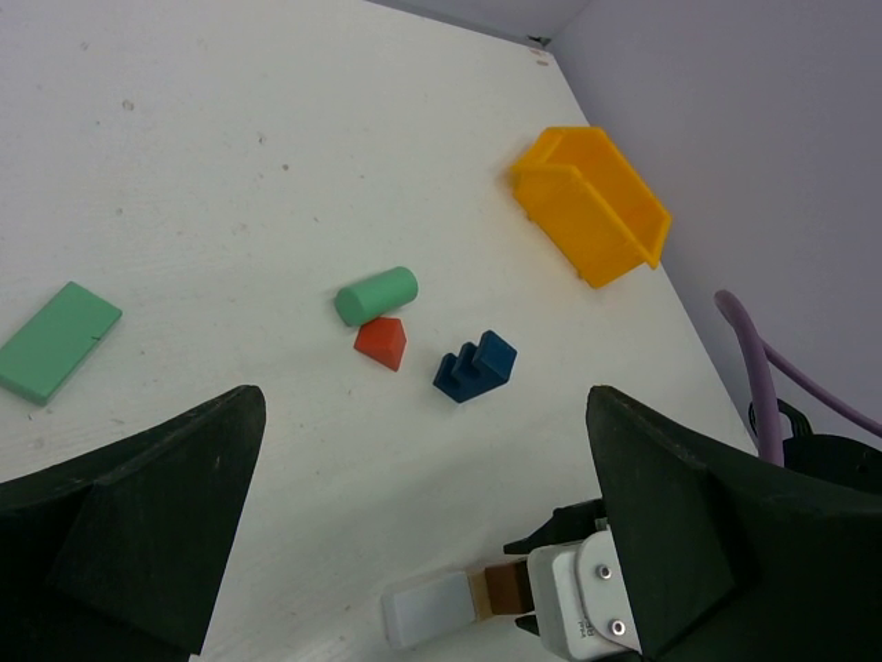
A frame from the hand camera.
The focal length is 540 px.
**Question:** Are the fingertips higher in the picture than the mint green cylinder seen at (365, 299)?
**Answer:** Nope.

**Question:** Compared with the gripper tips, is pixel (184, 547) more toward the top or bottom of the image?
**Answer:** Pixel (184, 547) is closer to the bottom edge than the gripper tips.

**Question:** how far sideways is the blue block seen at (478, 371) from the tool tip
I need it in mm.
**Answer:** Close to 31 millimeters right.

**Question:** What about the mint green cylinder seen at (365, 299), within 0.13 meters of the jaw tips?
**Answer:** nope

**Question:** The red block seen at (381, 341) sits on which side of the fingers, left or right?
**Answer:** My answer: left.

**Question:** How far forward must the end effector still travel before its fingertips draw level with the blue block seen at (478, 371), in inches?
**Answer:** Something like 6.5 inches.

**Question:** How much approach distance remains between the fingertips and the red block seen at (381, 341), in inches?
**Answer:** 7.0 inches more.

